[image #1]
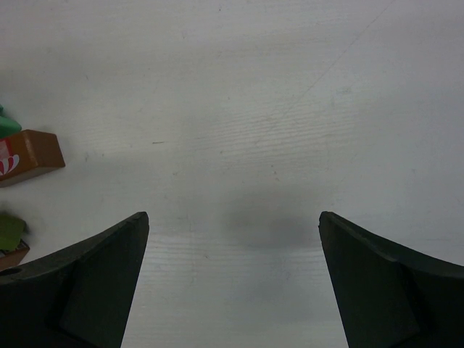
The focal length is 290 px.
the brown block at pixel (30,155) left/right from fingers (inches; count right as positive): -5.9
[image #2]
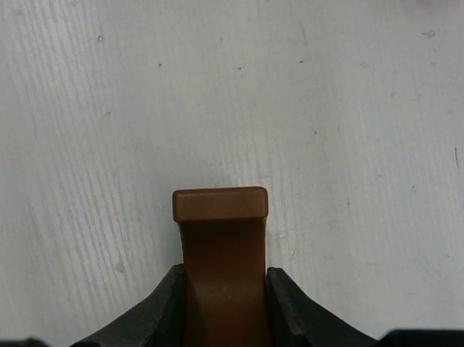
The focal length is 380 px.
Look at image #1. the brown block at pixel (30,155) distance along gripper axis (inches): 2.4
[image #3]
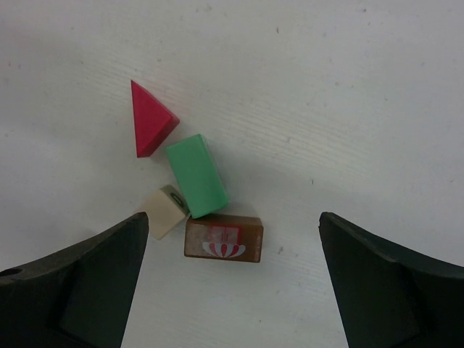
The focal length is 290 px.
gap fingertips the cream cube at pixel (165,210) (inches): 3.3
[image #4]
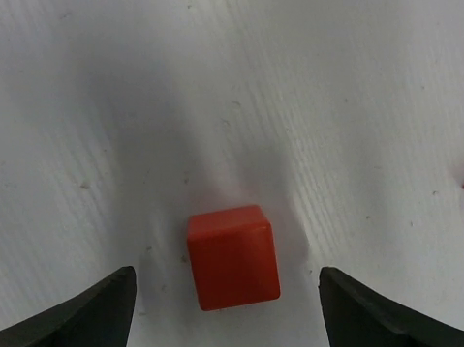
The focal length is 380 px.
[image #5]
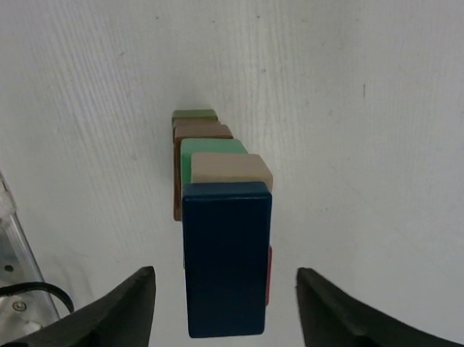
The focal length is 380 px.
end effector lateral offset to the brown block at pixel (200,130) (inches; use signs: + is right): -0.7
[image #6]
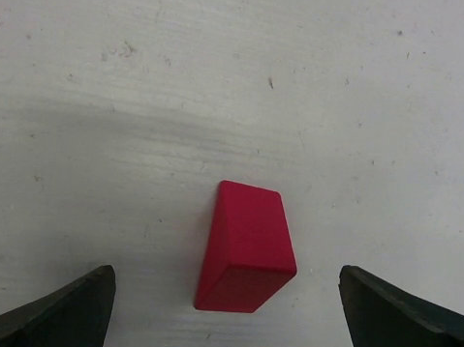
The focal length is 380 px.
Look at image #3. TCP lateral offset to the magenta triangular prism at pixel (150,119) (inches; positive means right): -2.4
